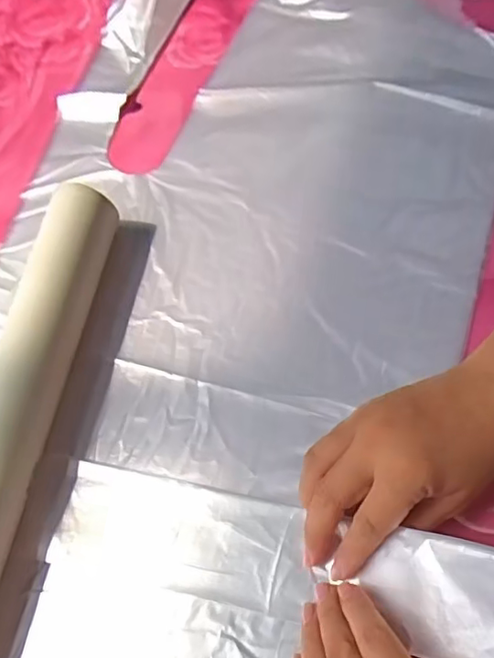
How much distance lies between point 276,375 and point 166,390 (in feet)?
0.219

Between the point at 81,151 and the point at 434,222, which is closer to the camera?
the point at 434,222

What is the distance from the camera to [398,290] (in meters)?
0.364

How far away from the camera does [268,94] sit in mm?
445

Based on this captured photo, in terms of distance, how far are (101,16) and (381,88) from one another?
8.34 inches

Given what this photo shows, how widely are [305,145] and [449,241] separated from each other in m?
0.119

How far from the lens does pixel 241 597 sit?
0.284 m

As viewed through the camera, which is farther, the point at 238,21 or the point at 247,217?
the point at 238,21

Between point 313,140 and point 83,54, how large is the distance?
0.181 m

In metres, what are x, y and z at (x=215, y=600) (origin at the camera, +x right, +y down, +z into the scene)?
(-0.018, 0.147, 0.285)

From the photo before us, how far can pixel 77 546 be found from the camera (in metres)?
0.314

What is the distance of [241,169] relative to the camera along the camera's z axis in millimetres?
420

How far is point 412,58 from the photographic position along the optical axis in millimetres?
440

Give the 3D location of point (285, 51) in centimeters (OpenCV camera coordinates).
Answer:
(3.2, -18.0, 46.0)

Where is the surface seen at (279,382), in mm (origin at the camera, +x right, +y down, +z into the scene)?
(21, 36, 346)

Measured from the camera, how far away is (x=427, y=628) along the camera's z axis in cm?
23.4

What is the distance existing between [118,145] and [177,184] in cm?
5.5

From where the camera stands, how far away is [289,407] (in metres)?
0.336

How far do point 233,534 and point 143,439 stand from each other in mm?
80

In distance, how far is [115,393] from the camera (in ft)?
1.171
